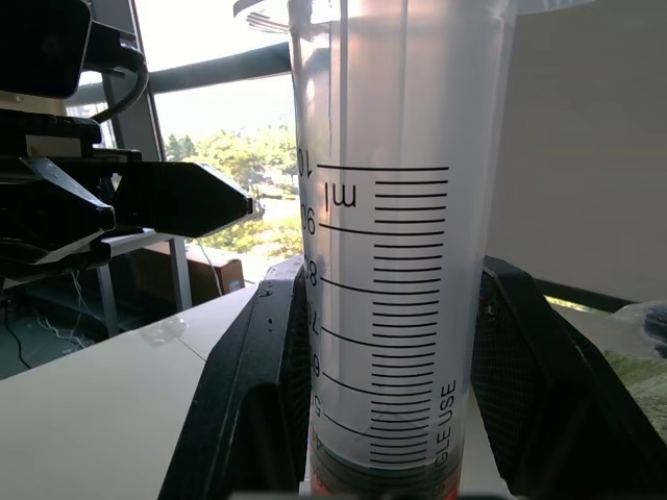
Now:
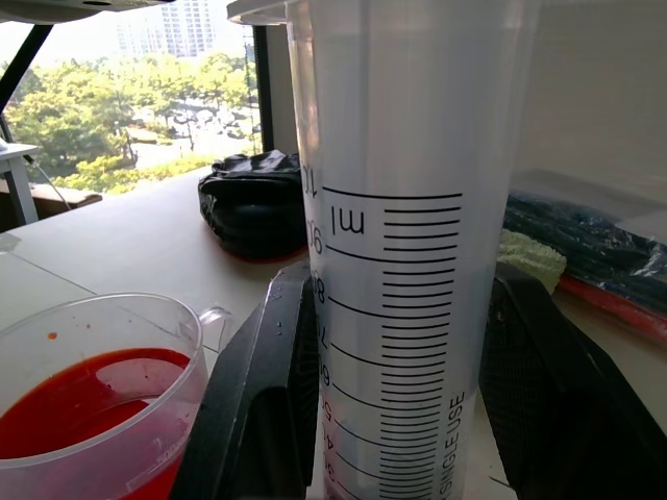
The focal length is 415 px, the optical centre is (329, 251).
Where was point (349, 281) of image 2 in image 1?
moved
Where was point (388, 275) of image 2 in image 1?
moved
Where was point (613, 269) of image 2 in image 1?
out of view
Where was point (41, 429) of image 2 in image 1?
out of view
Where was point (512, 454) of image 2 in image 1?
on the gripper
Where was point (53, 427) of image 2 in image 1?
out of view
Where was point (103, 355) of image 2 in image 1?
out of view
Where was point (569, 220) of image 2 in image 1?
out of view
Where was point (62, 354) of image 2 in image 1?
out of view
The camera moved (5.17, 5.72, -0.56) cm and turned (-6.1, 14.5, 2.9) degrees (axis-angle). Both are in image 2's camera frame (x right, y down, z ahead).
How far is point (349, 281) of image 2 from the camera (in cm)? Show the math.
In image 1: it moved, so can't triangulate
Estimated depth ~ 6.6 cm
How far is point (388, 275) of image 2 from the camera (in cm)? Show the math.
In image 1: it moved, so can't triangulate
Estimated depth ~ 6.3 cm
